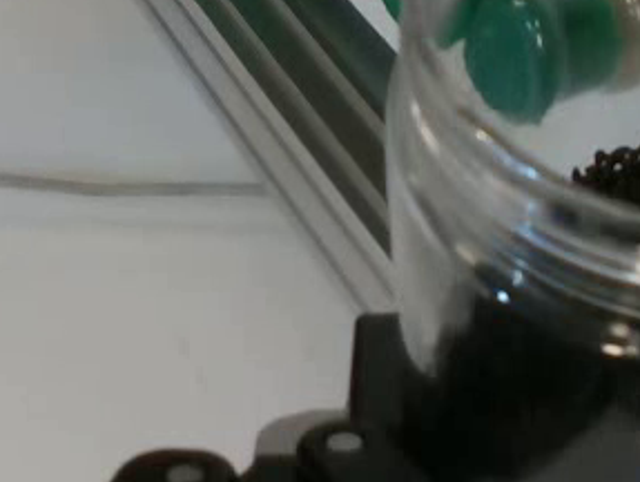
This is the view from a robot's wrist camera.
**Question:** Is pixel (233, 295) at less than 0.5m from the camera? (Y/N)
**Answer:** N.

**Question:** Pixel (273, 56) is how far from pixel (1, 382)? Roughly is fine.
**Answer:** Approx. 0.22m.

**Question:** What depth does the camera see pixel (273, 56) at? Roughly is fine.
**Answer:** Approx. 0.74m.

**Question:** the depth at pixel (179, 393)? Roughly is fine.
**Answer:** Approx. 0.69m.

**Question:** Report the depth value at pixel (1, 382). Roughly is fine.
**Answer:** Approx. 0.68m.

